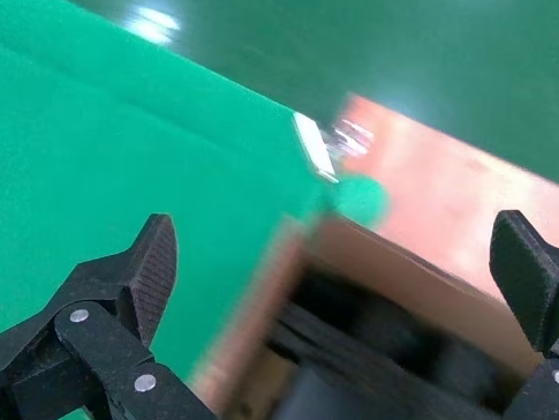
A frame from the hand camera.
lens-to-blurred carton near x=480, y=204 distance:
19.5 inches
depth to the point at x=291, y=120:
21.0 inches
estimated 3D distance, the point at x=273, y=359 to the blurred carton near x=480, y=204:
10.1 inches
